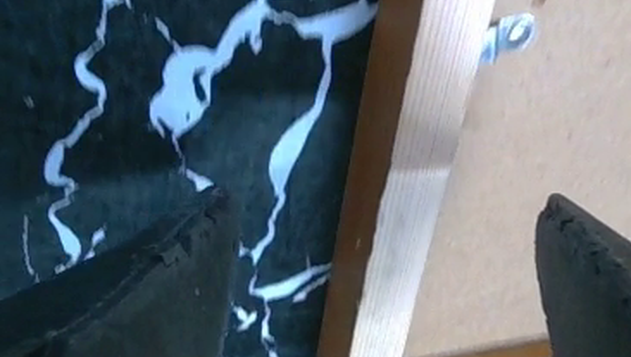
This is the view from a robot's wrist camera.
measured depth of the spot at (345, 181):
17.9 centimeters.
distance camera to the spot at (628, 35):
16.1 centimeters.
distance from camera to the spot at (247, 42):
15.0 centimeters.
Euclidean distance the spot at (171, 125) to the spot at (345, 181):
4.5 centimeters.
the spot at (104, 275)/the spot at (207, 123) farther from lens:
The spot at (207, 123).
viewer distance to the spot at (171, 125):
15.8 centimeters.
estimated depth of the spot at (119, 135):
15.6 centimeters.
